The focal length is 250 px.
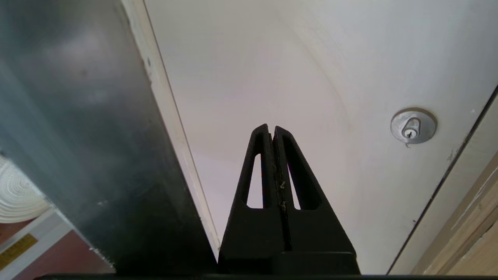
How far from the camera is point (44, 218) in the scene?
1.861 ft

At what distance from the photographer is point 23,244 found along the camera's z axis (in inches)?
21.28

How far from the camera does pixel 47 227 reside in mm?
574

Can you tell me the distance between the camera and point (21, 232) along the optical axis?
0.546 meters

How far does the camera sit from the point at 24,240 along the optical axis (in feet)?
1.772

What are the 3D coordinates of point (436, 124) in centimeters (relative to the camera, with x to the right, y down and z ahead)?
(20.2, -1.8, 27.8)

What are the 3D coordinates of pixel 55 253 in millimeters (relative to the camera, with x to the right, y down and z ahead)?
(-473, 271, 606)

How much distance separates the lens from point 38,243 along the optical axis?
564 mm

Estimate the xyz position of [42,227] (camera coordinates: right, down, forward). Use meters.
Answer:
(-0.471, 0.192, 0.564)

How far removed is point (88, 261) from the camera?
2.264ft

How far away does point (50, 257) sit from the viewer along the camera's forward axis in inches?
23.59

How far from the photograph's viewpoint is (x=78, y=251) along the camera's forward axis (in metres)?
0.655
